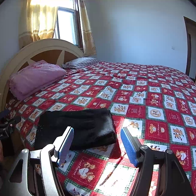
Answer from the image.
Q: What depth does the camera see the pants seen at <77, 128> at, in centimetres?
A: 29.0
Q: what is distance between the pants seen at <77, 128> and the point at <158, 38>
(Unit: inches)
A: 98.2
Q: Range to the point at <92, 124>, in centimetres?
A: 29.0
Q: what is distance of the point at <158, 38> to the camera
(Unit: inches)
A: 59.4
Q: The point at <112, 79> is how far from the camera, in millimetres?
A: 712
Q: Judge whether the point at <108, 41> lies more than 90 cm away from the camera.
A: yes
